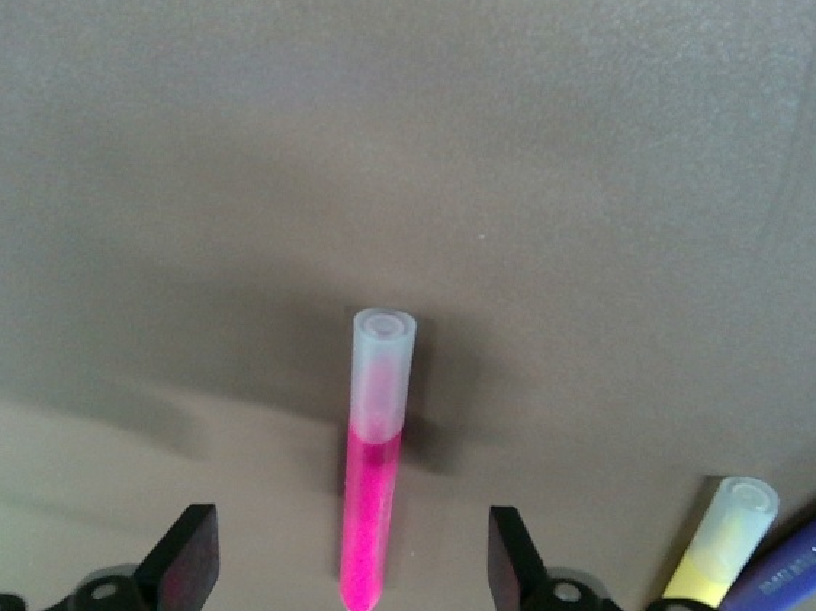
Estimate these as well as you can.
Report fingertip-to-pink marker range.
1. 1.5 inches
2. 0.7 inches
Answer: 2
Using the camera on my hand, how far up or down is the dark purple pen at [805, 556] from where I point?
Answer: down 0.2 inches
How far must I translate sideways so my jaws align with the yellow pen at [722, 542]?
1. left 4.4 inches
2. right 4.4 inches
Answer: 2
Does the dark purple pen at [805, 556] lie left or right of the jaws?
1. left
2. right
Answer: 2
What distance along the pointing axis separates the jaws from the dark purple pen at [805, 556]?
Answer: 0.2 inches
